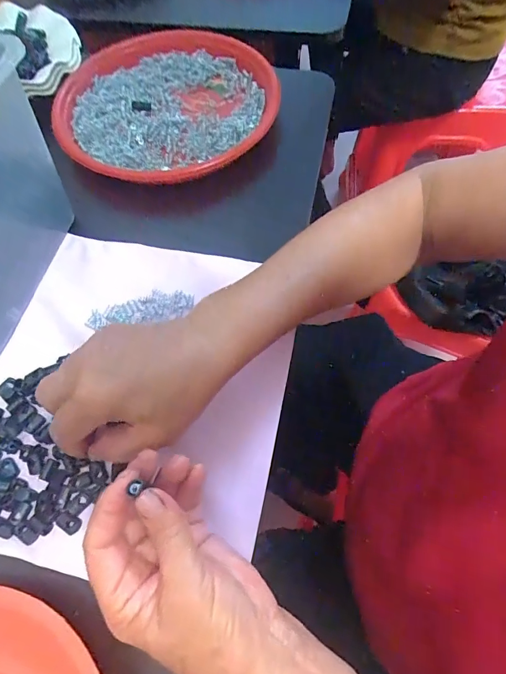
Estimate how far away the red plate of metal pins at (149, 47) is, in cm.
43.8
